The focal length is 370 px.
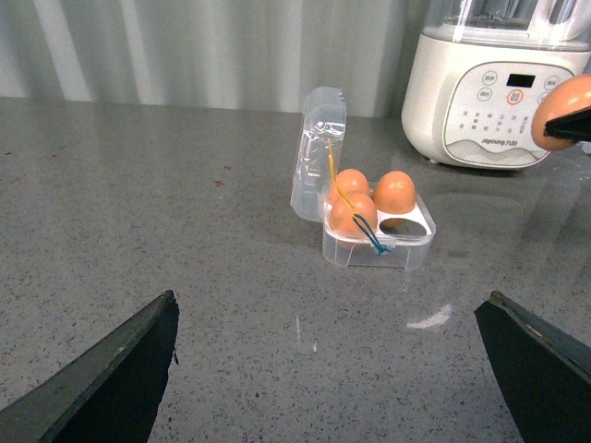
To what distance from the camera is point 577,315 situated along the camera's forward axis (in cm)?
29.6

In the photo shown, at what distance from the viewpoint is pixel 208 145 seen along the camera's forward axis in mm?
584

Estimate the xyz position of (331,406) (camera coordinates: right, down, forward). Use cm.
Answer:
(2.1, 10.7, 21.8)

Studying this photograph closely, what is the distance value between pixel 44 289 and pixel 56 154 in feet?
1.028

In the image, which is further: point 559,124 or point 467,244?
point 467,244

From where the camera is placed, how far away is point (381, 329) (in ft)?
0.894

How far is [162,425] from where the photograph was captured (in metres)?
0.203

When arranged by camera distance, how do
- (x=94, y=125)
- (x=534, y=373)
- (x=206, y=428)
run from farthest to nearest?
(x=94, y=125), (x=206, y=428), (x=534, y=373)

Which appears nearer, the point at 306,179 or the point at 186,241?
the point at 306,179

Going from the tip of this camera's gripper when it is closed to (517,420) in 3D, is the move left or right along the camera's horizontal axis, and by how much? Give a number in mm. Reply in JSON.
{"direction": "right", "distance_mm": 44}

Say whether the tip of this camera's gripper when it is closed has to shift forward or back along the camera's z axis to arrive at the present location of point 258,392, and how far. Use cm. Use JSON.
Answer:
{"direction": "forward", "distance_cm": 12.1}

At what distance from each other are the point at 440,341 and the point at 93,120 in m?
0.688

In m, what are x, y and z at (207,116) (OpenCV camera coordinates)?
(-0.173, -0.219, 0.728)

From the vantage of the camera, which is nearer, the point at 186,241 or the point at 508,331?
the point at 508,331

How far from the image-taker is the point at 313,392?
22.5 centimetres

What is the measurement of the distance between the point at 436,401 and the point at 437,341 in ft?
0.165

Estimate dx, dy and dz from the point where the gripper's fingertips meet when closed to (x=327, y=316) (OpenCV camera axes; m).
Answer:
(0.016, 0.046, 0.179)

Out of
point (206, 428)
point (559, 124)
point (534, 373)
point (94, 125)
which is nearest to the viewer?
point (534, 373)

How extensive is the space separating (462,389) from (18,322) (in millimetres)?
306

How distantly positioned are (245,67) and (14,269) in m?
0.553

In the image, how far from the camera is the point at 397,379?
0.773ft

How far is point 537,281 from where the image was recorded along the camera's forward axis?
0.331 meters

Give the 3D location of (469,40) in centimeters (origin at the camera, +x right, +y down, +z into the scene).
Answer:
(21.6, -23.2, 45.3)

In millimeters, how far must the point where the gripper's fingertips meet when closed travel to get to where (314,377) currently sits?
152

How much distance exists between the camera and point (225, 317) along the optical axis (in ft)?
0.900

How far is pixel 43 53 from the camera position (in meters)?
0.713

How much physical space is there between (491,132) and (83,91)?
75.9 centimetres
